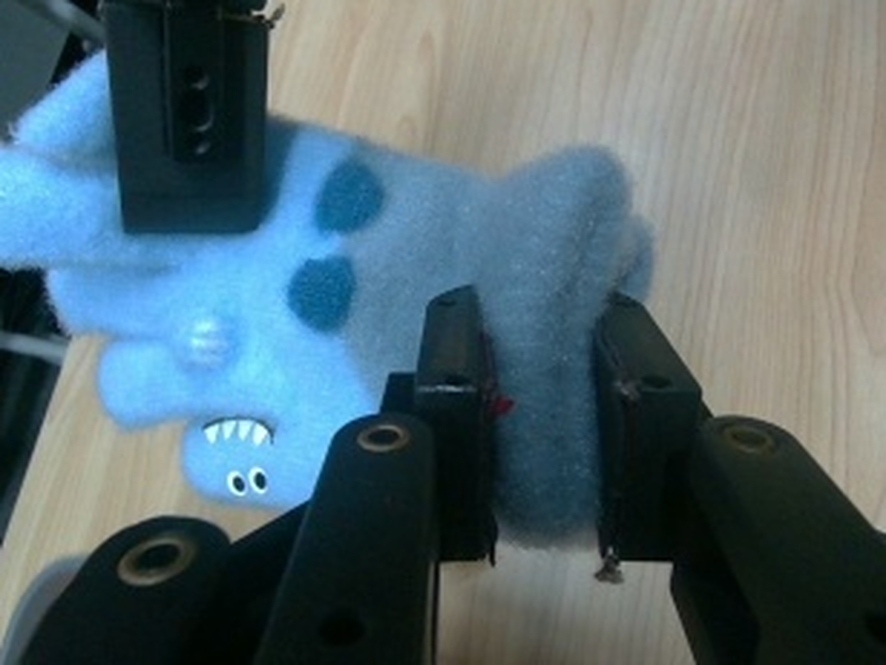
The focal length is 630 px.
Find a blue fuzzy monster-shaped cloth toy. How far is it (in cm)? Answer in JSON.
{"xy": [263, 320], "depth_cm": 10.5}
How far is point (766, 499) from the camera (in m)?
0.061
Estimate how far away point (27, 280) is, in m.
1.447
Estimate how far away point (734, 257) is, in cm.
23.1
